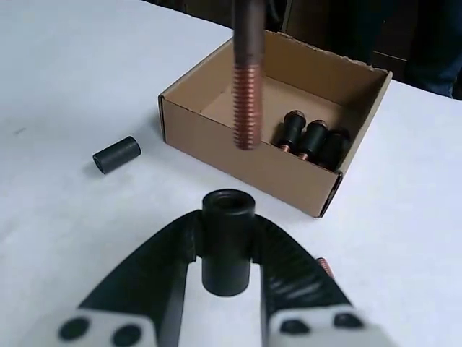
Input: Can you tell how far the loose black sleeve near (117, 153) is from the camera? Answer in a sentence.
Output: From the lens, the loose black sleeve near (117, 153) is about 26.4 cm away.
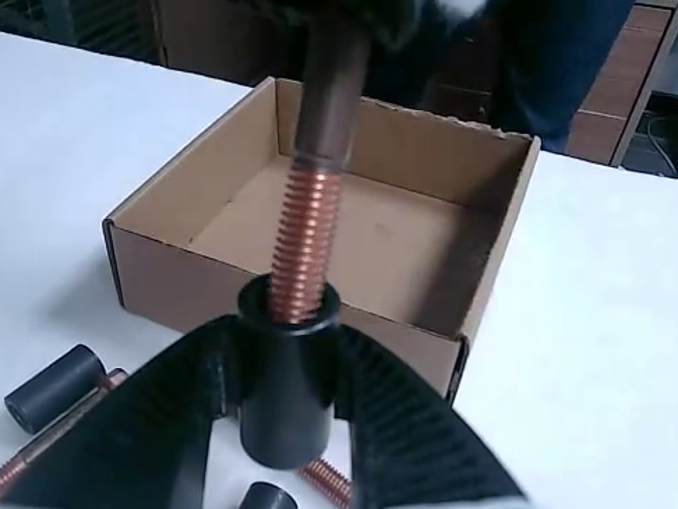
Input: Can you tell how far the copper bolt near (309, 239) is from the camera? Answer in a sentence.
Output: From the lens, the copper bolt near (309, 239) is about 11.7 cm away.
